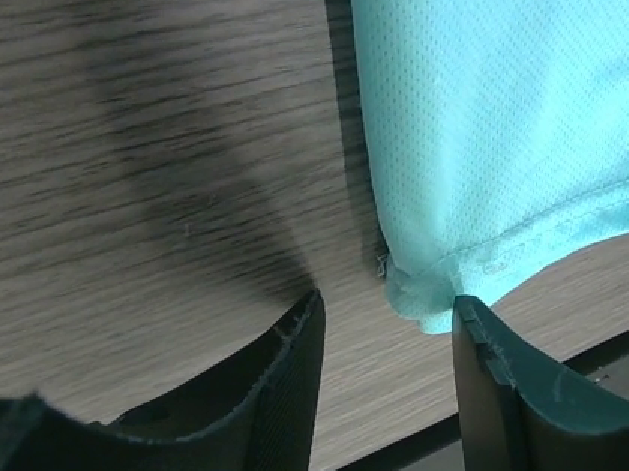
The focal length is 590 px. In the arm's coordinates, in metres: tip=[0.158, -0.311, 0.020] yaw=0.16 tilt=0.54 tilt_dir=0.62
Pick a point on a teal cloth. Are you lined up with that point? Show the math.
Teal cloth: at (587, 41)
Going straight down, the gripper lands at: (388, 302)
Offset right in the picture ~ 0.051 m
Offset up in the picture ~ 0.060 m
Picture right, in the arm's axes = (cos(yaw), sin(yaw)) = (cos(0.16), sin(0.16)) = (0.987, 0.159)
Picture up, in the arm's axes = (-sin(yaw), cos(yaw)) = (-0.159, 0.987)
Move = offset right * picture right + offset up * picture up = 0.051 * (0.987, 0.159) + 0.060 * (-0.159, 0.987) = (0.041, 0.067) m
New position = tip + move = (0.158, -0.311) + (0.041, 0.067) = (0.199, -0.244) m
Length of the move = sqrt(0.041**2 + 0.067**2) = 0.079 m
Lined up (within 0.02 m)? 0.079 >= 0.02, so no
